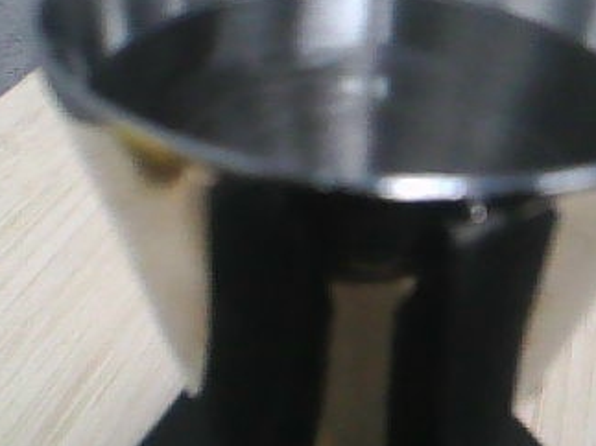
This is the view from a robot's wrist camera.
deeper of pixel (519, 89) and pixel (32, 319): pixel (32, 319)
camera-nearest of pixel (502, 6) and pixel (202, 251): pixel (202, 251)
camera depth of pixel (342, 50): 109 mm
pixel (558, 83) observed depth: 101 mm
distance between pixel (502, 6) and pixel (32, 319): 132 mm
estimated depth of pixel (178, 107): 100 mm
